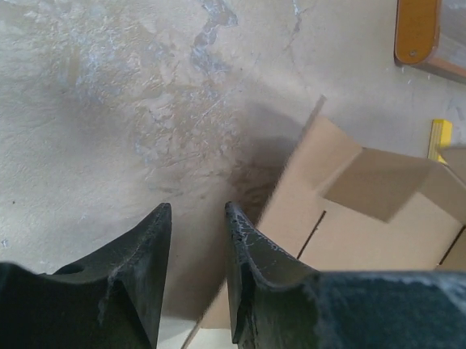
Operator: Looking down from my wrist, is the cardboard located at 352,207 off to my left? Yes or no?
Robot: no
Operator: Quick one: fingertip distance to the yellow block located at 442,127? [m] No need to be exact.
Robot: 0.43
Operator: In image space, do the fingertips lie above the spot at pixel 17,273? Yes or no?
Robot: yes
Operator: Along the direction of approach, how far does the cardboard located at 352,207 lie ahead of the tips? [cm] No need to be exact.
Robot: 4
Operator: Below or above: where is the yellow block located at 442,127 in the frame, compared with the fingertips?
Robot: above
